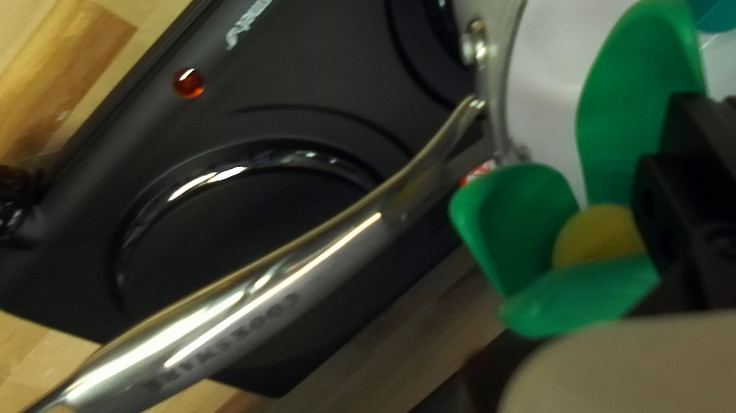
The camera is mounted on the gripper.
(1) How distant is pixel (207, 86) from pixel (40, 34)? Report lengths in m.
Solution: approx 0.090 m
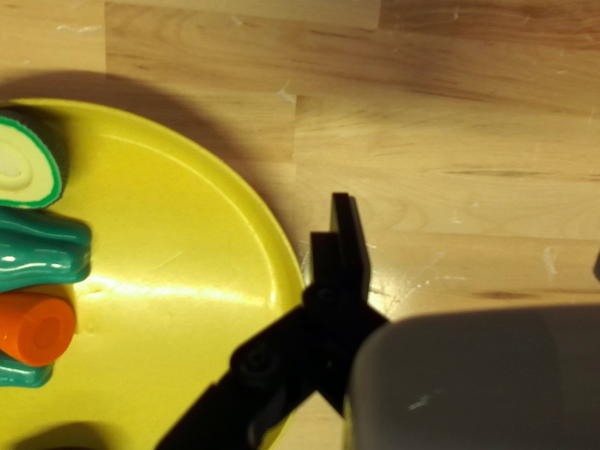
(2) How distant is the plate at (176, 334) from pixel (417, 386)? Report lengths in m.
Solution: approx 0.215 m
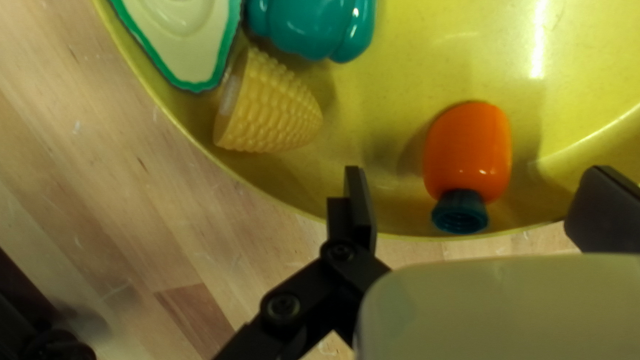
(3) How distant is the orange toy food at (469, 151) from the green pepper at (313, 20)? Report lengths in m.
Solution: approx 0.077 m
